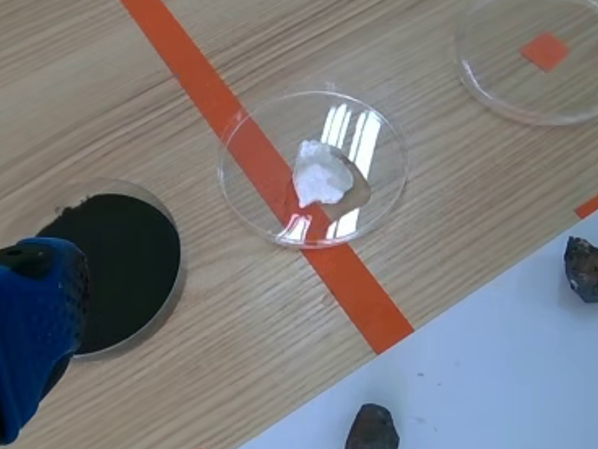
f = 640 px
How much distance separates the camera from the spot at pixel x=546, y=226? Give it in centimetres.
Roughly 29.5 centimetres.
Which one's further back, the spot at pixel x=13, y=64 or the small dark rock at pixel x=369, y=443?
Farther: the spot at pixel x=13, y=64
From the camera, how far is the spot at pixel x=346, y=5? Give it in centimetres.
The spot at pixel x=346, y=5 sits about 36.8 centimetres away.
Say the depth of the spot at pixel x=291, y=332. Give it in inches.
Around 10.9 inches.
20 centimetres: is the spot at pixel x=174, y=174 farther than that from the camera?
yes
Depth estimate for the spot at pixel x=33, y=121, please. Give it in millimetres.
Roughly 341 millimetres from the viewpoint.
